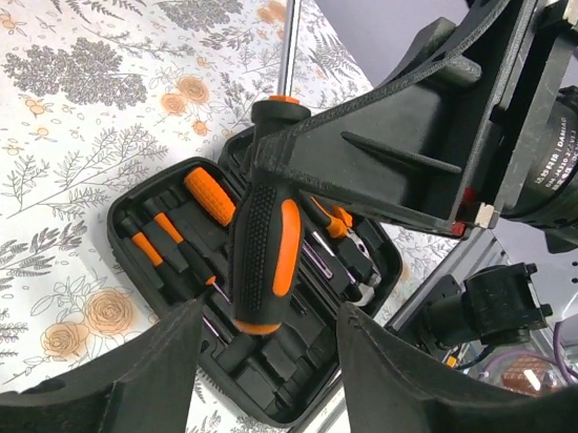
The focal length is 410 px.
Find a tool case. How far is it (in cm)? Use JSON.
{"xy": [273, 375], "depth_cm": 37.5}
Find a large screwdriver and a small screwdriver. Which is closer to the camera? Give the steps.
Large screwdriver: at (267, 231), depth ≈ 15.8 cm
Small screwdriver: at (199, 267), depth ≈ 36.9 cm
Depths: 15.8 < 36.9
Closer to the camera: large screwdriver
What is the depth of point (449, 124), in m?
0.17
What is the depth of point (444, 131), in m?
0.17
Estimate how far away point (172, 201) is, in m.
0.40
